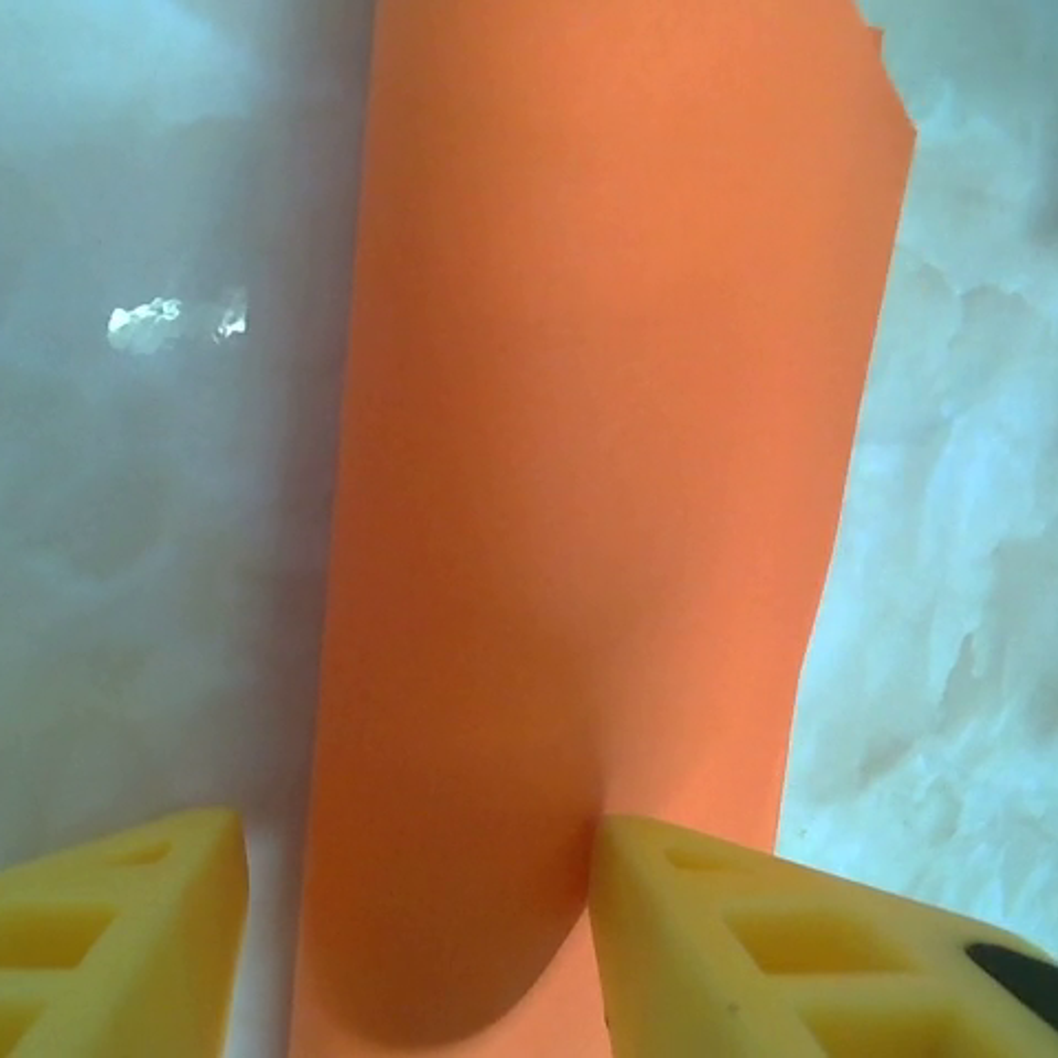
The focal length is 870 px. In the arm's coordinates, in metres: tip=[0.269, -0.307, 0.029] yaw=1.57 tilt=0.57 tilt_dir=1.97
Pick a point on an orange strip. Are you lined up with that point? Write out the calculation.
Orange strip: pixel (631, 208)
Where the gripper would land: (375, 807)
Offset right in the picture ≈ 0.033 m
Offset up in the picture ≈ 0.069 m
Picture right, in the arm's axes = (cos(yaw), sin(yaw)) = (cos(1.57), sin(1.57)) = (0.001, 1.000)
Picture up, in the arm's axes = (-sin(yaw), cos(yaw)) = (-1.000, 0.001)
Move = offset right × picture right + offset up × picture up = 0.033 × (0.001, 1.000) + 0.069 × (-1.000, 0.001) = (-0.069, 0.033) m
Goal = tip + move = (0.269, -0.307) + (-0.069, 0.033) = (0.200, -0.274) m
Length of the move = √((-0.069)² + 0.033²) = 0.076 m
Lined up (within 0.02 m)? 0.076 ≥ 0.02, so no
